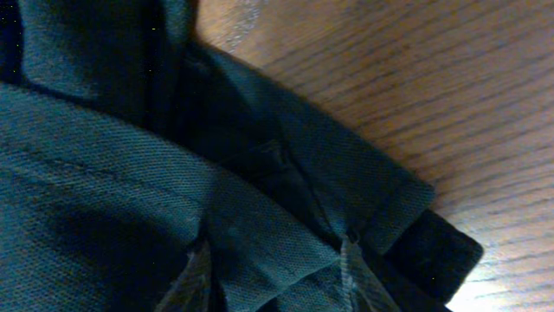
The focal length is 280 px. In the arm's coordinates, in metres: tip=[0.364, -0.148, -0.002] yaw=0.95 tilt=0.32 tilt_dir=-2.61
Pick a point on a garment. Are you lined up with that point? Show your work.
Garment: at (170, 157)
Spot straight below the gripper: (273, 257)
Gap right in the image ≈ -0.028 m
Gap up in the image ≈ 0.036 m
Image right, in the arm's axes = (cos(yaw), sin(yaw)) = (cos(0.95), sin(0.95)) = (0.582, 0.813)
Image up, in the arm's axes = (-sin(yaw), cos(yaw)) = (-0.813, 0.582)
Move = gap right · image right + gap up · image up = -0.028 · (0.582, 0.813) + 0.036 · (-0.813, 0.582) = (-0.046, -0.002) m
New position = tip + move = (0.364, -0.148) + (-0.046, -0.002) = (0.318, -0.150) m
Distance to move = √((-0.046)² + (-0.002)²) = 0.046 m
Lined up (within 0.02 m)? 0.046 ≥ 0.02, so no
